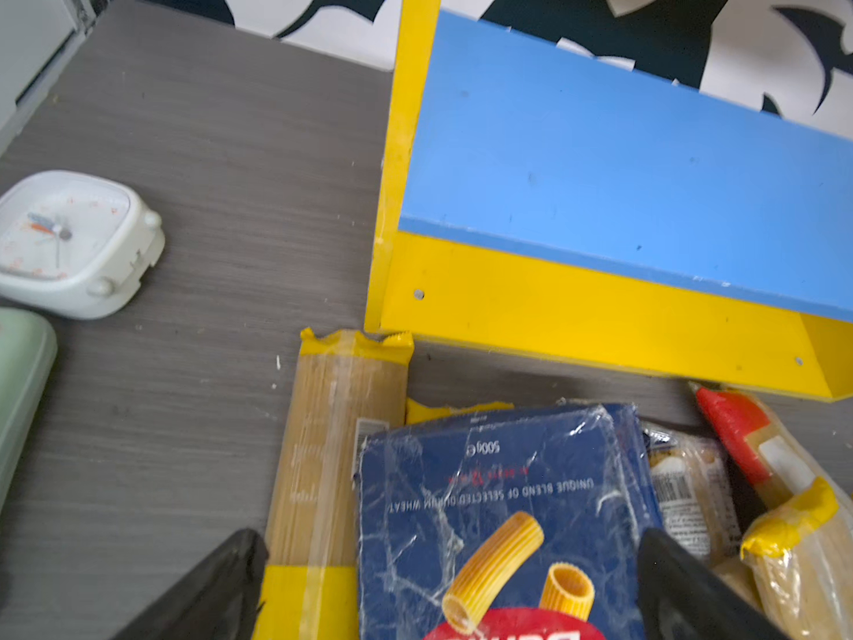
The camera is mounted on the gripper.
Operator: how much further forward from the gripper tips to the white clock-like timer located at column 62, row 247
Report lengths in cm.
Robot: 19.7 cm or so.
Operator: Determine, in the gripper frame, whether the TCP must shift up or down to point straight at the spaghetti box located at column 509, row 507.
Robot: To aim directly at the spaghetti box located at column 509, row 507, the end effector must shift, in its own frame, down.
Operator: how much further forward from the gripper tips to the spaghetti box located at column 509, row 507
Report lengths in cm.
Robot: 8.1 cm or so.
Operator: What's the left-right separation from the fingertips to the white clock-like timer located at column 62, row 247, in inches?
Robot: Roughly 9.9 in left for the white clock-like timer located at column 62, row 247.
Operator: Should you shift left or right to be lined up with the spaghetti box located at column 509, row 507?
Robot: From what I can see, right.
